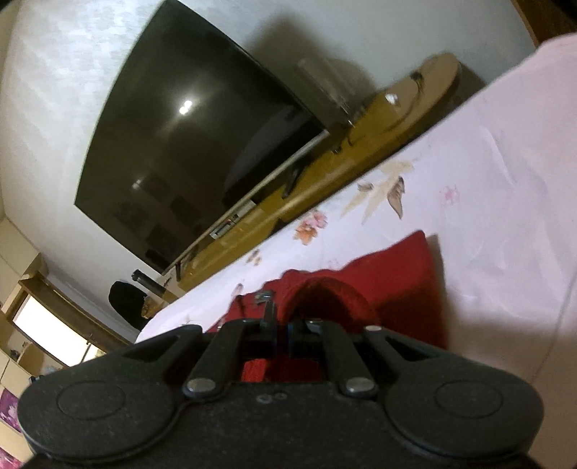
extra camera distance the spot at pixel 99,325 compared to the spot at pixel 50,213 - 0.99 metres
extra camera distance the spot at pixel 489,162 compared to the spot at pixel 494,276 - 0.05 metres
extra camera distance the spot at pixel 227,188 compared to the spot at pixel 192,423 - 0.96 metres
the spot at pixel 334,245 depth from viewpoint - 0.33 metres
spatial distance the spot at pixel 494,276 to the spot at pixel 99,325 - 3.78 metres
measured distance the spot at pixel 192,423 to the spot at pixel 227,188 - 1.01 metres
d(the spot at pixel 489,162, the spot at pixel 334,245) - 0.21 metres
